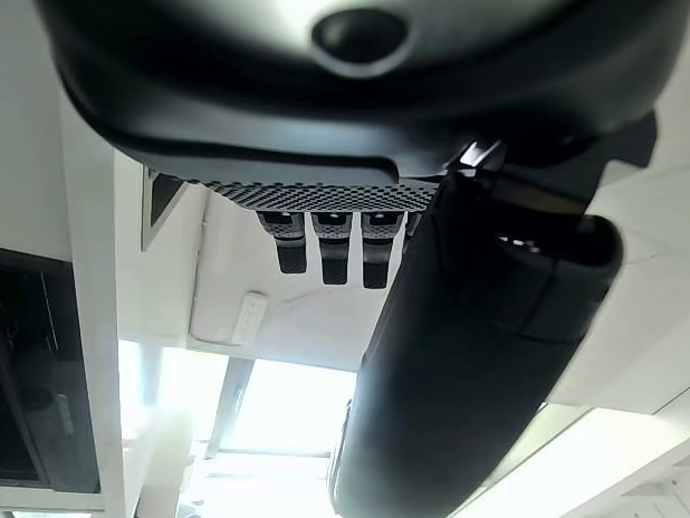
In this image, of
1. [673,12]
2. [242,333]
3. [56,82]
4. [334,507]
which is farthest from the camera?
[242,333]

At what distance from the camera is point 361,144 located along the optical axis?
5.4 cm

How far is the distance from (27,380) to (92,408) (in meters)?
0.086

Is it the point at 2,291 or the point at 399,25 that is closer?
the point at 399,25

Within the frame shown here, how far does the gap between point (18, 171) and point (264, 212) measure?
0.287 m

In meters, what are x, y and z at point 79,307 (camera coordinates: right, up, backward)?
(-0.249, -0.046, -0.329)

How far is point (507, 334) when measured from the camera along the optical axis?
0.163 ft

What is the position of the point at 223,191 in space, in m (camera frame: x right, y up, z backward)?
(-0.031, 0.017, -0.090)

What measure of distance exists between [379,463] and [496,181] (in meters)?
0.059

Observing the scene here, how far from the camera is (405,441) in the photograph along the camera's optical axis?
0.209ft

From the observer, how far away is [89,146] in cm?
25.6

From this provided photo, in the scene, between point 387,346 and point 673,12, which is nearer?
point 673,12

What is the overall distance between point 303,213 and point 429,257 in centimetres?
10.6

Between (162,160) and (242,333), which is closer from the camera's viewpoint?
(162,160)

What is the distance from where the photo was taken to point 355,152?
0.184 ft

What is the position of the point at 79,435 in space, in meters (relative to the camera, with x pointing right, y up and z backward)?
(-0.374, -0.251, -0.483)

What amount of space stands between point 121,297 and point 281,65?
0.360 meters

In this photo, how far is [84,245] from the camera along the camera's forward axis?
29.6cm

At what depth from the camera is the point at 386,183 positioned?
6.8 centimetres

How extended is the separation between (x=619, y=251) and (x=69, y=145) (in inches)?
12.68

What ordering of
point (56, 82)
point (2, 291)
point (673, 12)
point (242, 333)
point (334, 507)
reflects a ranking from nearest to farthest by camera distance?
point (673, 12)
point (334, 507)
point (56, 82)
point (2, 291)
point (242, 333)

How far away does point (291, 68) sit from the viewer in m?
0.046

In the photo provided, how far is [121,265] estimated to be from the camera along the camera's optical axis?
0.315 meters
